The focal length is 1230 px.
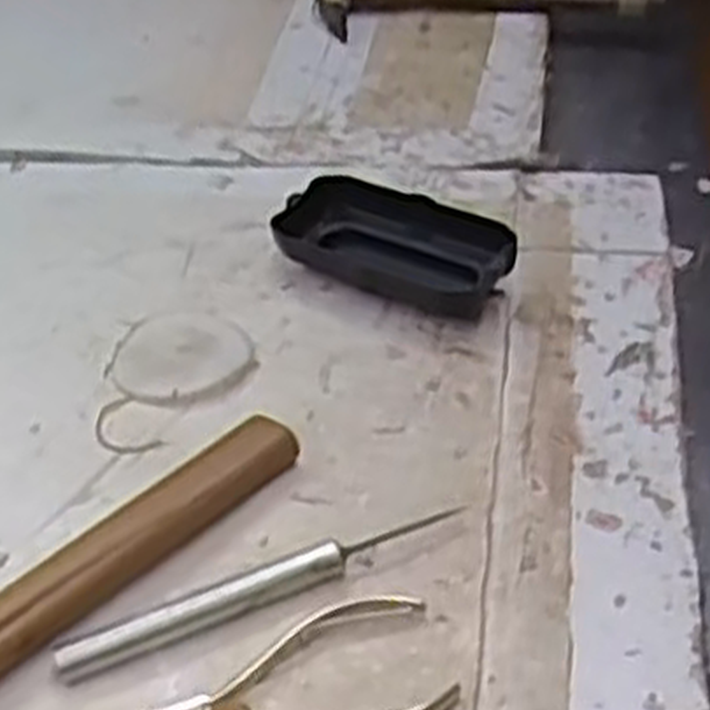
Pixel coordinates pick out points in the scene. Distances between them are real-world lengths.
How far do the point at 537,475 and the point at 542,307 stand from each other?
11.1 centimetres

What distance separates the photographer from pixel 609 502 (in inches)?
17.91

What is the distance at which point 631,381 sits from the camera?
51.0 cm

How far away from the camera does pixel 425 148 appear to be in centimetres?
67.5

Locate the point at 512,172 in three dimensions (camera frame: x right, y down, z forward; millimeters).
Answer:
(82, -95, 643)

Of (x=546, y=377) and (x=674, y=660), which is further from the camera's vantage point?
(x=546, y=377)

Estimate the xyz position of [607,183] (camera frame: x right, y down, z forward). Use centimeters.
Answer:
(13.0, -8.8, 62.9)

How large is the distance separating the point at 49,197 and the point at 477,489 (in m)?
0.31

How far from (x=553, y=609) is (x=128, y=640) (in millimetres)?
143

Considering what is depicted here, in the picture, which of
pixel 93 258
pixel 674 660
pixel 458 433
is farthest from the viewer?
pixel 93 258

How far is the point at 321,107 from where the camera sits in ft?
2.35

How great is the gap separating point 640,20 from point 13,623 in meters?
0.60

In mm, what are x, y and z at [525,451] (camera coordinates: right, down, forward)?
(67, 38, 479)

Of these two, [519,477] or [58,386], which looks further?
[58,386]

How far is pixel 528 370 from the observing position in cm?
51.8

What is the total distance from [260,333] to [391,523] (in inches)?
5.32

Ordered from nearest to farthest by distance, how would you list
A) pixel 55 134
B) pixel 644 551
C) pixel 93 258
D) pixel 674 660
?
pixel 674 660
pixel 644 551
pixel 93 258
pixel 55 134

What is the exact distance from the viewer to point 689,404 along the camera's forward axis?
1.677 feet

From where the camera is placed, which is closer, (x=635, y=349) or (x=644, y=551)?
(x=644, y=551)

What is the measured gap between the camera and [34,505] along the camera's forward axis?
0.48m

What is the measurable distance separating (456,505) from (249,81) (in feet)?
1.23

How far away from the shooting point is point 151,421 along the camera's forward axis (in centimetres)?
50.6

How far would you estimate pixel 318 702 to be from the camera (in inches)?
15.37
